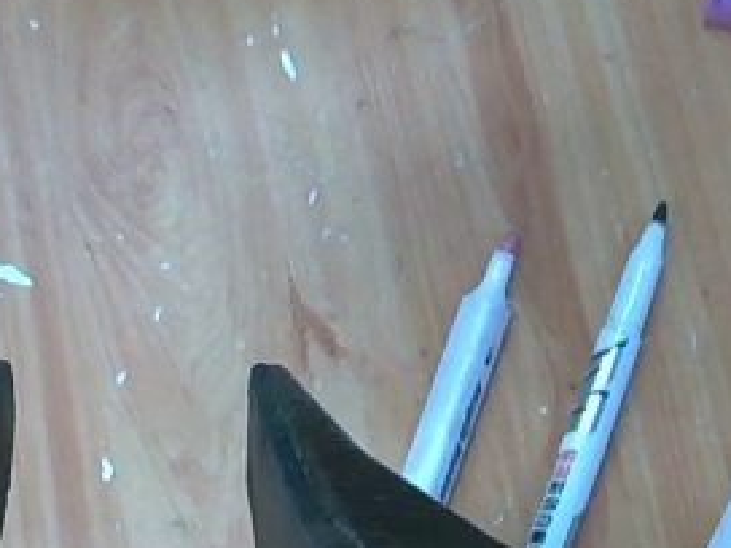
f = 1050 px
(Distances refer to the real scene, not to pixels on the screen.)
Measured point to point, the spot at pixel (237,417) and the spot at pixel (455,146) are 0.09 m apart.
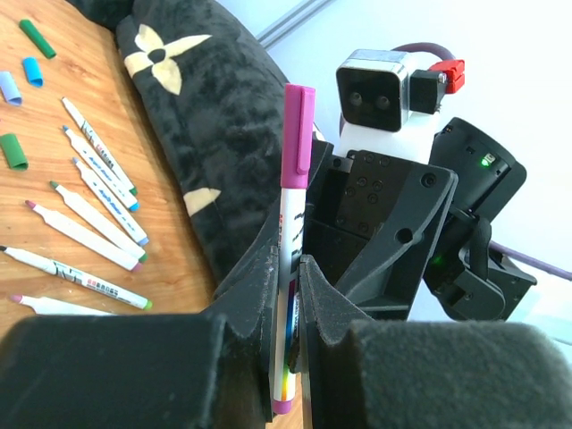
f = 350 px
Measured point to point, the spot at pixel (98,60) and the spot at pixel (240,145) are 0.26 m apart.
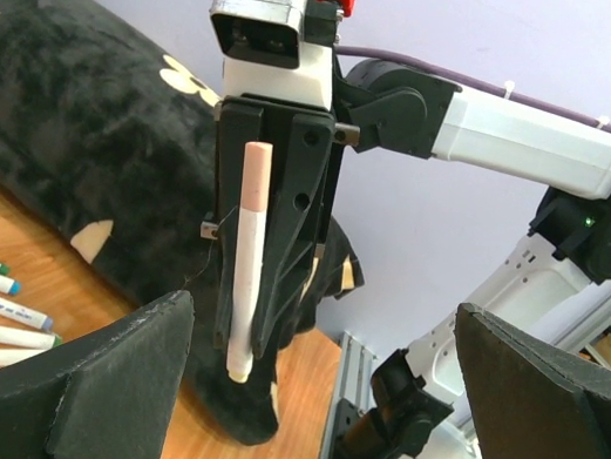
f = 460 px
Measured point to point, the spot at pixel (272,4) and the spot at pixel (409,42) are 0.57 m apart.
